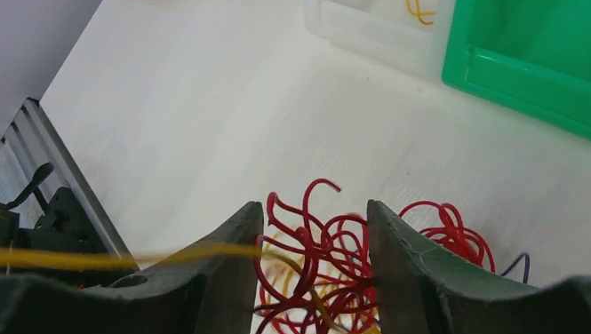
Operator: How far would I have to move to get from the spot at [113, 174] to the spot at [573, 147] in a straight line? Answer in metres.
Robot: 0.43 m
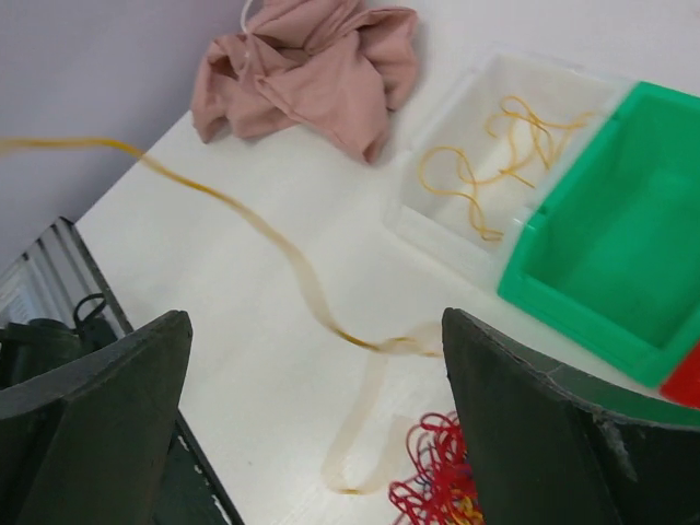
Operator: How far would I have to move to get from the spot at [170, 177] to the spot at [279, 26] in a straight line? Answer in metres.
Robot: 0.24 m
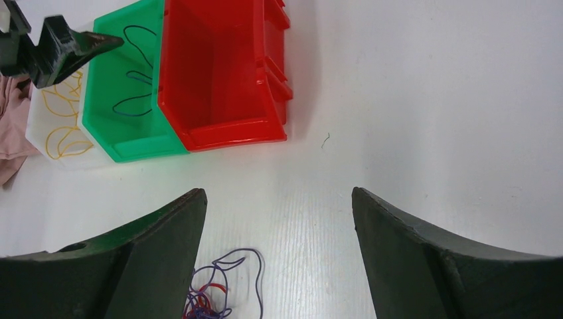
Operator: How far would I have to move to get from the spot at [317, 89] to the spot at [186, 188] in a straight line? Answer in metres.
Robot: 0.20 m
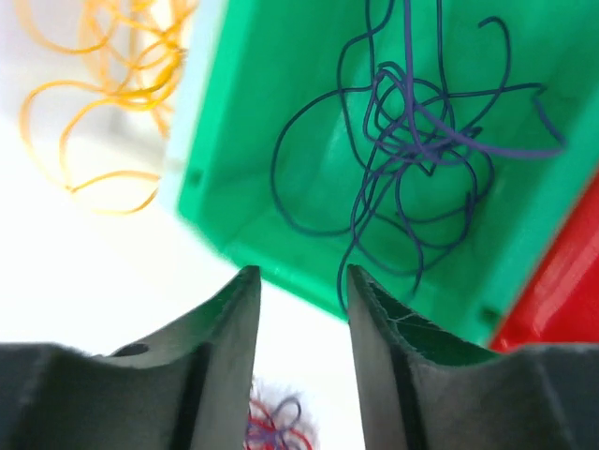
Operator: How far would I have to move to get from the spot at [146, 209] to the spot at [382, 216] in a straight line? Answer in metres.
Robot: 0.15 m
